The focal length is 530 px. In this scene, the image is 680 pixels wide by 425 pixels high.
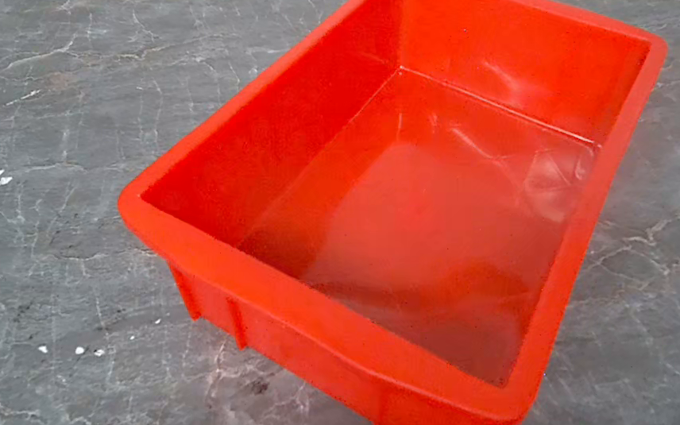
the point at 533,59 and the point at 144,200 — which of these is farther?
the point at 533,59

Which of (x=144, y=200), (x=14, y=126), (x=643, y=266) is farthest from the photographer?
(x=14, y=126)

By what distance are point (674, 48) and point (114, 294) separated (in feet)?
1.179

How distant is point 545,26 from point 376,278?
0.456 ft

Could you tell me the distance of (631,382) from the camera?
190mm

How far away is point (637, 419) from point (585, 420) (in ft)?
0.062

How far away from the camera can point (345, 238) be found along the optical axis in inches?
9.12

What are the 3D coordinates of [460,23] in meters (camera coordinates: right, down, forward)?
(0.062, -0.091, 0.273)

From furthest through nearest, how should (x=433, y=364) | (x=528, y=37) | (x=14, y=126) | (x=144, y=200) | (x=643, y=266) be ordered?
(x=14, y=126) → (x=528, y=37) → (x=643, y=266) → (x=144, y=200) → (x=433, y=364)

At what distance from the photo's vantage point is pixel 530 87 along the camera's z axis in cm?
27.4

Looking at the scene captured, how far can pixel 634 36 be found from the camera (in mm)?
230

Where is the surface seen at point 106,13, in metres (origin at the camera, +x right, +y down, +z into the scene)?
(-0.151, -0.121, 0.360)

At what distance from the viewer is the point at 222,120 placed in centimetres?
19.3

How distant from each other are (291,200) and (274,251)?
0.028 m

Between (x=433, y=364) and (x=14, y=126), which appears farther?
(x=14, y=126)

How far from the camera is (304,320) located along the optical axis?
14.0 centimetres

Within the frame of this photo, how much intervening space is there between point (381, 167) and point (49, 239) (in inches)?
5.89

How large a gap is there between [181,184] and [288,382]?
2.95 inches

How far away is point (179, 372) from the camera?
0.195 metres

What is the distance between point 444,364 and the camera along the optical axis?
5.09 inches

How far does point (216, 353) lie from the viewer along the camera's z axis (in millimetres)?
200

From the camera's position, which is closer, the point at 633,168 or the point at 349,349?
the point at 349,349

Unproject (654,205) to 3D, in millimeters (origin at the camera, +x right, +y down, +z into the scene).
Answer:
(151, -3, 247)
